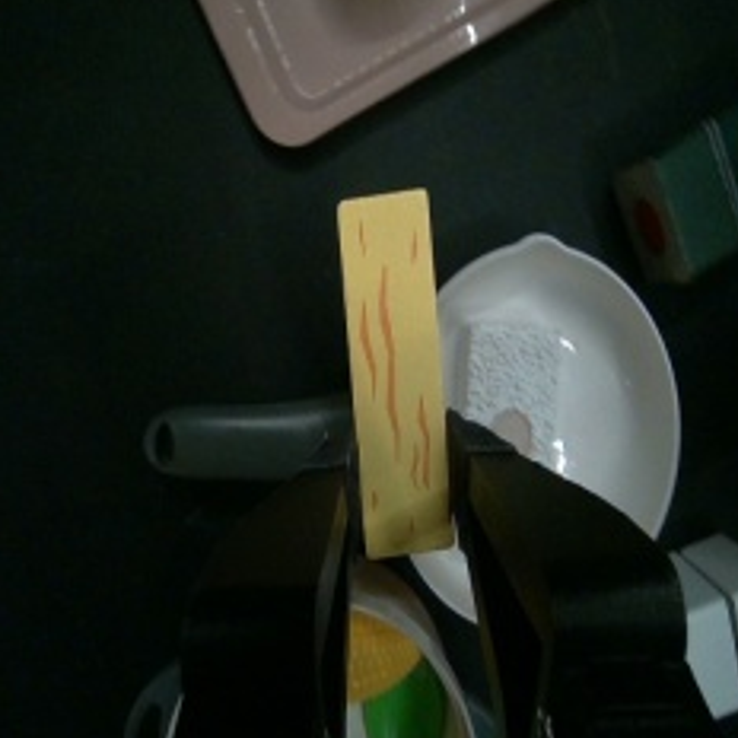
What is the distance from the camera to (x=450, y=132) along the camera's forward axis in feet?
0.705

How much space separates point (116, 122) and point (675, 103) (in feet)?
0.791

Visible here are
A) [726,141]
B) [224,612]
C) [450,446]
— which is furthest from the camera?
[726,141]

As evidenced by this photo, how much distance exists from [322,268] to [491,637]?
14.4 cm

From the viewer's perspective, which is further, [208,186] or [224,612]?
[208,186]

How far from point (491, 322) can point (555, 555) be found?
0.418ft

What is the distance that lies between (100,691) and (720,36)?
35.2 cm

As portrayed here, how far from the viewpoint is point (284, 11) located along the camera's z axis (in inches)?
8.30

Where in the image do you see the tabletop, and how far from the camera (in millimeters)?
[100,265], 221 millimeters

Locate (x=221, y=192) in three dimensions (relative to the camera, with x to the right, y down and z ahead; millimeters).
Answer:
(-64, -57, 219)

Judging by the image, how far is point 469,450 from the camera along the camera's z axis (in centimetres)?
11.4

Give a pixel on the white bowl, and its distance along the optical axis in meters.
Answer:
[593, 354], 0.214 meters

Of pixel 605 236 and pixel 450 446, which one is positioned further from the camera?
pixel 605 236

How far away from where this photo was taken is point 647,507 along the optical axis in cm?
19.9

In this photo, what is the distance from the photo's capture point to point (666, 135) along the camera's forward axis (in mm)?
213

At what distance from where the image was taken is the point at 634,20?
0.211 m

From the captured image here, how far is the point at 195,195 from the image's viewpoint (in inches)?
8.62

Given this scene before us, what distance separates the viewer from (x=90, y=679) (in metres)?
0.230

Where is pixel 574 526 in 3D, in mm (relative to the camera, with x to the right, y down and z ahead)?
(35, 20, 83)
